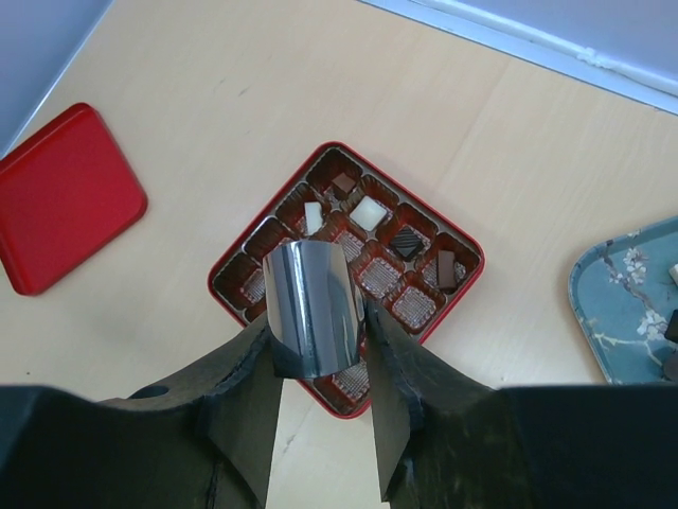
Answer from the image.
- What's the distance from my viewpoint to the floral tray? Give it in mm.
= 356
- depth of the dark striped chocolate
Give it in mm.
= 387
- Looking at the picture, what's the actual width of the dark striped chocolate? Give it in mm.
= 26
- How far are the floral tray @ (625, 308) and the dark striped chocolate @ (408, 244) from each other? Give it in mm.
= 194
